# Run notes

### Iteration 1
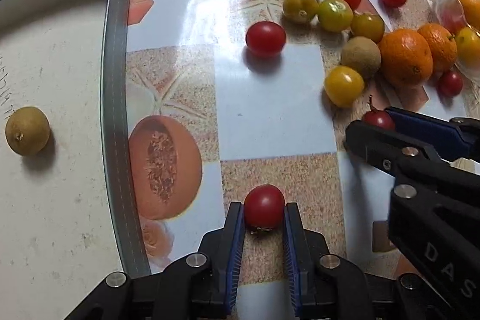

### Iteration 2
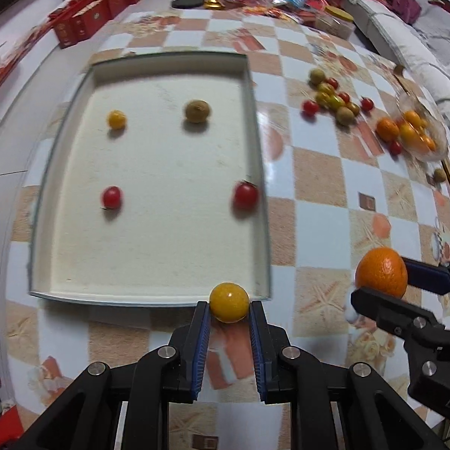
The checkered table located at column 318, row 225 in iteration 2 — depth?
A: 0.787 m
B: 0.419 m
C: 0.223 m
C
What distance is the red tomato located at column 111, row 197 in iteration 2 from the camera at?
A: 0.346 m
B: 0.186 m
B
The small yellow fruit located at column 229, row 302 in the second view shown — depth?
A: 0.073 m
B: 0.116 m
B
